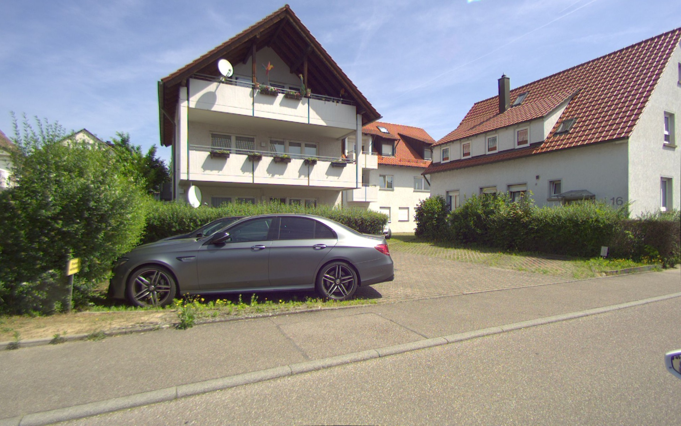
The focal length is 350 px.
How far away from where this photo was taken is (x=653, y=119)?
14.4 m

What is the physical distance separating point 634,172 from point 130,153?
2695 centimetres

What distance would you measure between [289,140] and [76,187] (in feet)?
44.8

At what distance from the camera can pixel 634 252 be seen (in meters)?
11.0

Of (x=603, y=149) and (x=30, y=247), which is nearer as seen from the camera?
(x=30, y=247)

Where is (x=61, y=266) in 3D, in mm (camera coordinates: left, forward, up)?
(3929, 4871, -684)

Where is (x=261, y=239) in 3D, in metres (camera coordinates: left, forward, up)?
(1.36, 5.84, -0.38)

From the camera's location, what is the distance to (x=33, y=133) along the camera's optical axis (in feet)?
14.4

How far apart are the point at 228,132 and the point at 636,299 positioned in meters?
15.7

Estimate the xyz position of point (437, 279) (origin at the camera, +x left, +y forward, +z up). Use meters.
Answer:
(-2.17, 8.03, -1.41)

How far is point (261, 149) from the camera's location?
14.9 m

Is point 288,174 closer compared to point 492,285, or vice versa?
point 492,285

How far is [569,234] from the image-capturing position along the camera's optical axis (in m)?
12.7

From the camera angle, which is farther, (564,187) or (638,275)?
(564,187)

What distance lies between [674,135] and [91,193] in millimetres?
21083

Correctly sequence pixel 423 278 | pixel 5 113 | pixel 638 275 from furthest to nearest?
pixel 638 275
pixel 423 278
pixel 5 113

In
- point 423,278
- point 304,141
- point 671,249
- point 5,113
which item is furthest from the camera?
point 304,141

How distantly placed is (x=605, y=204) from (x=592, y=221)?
1.19m

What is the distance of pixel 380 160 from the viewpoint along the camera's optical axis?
31.0 m

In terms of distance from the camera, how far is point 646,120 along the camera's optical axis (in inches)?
559

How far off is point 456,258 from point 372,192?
60.4 feet

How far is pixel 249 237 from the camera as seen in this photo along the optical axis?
582 cm

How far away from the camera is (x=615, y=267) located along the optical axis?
9519mm
